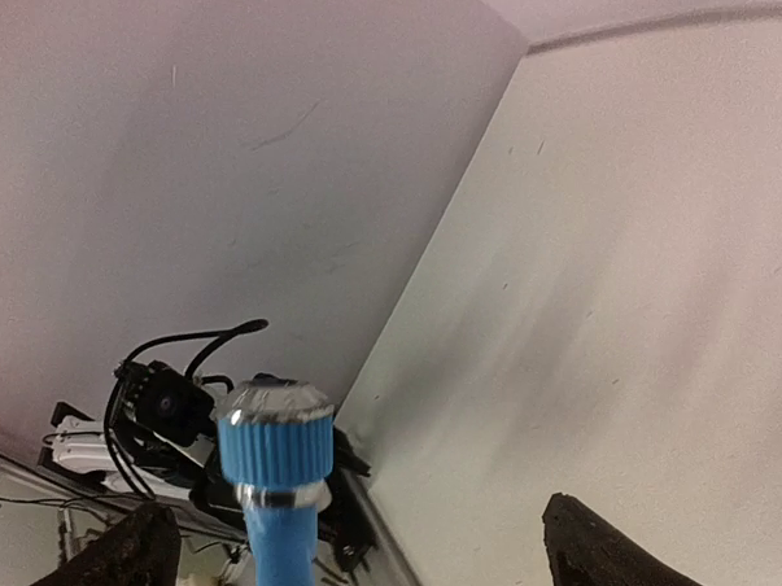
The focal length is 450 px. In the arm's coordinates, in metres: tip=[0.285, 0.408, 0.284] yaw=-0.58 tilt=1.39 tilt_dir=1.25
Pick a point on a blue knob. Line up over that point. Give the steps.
Blue knob: pixel (274, 442)
Going straight down, the gripper lands at: (696, 555)
Offset right in the picture ≈ -0.024 m
Offset up in the picture ≈ 0.030 m
Picture right, in the arm's axes = (cos(yaw), sin(yaw)) = (cos(-0.58), sin(-0.58)) = (0.836, -0.548)
Picture up, in the arm's axes = (-sin(yaw), cos(yaw)) = (0.548, 0.836)
Move = offset right × picture right + offset up × picture up = -0.024 × (0.836, -0.548) + 0.030 × (0.548, 0.836) = (-0.004, 0.038) m
Target = tip + move = (0.285, 0.408) + (-0.004, 0.038) = (0.281, 0.446) m
Length of the move = √((-0.004)² + 0.038²) = 0.038 m
Lined up before the move (within 0.02 m)? 0.038 ≥ 0.02, so no
